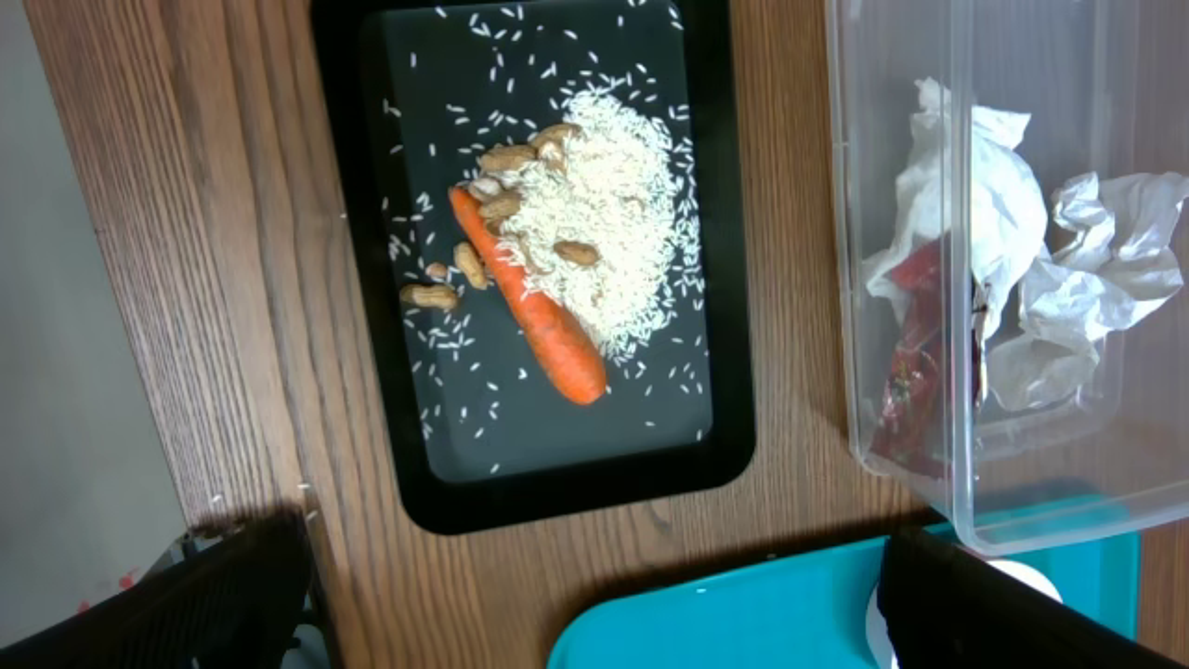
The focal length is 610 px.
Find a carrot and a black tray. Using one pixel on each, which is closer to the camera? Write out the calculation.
Carrot: at (567, 355), depth ≈ 31.1 cm
Black tray: at (563, 458), depth ≈ 34.5 cm
Depths: 31.1 < 34.5
Closer to the camera: carrot
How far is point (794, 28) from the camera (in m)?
0.324
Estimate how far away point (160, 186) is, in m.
0.286
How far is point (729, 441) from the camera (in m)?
0.359
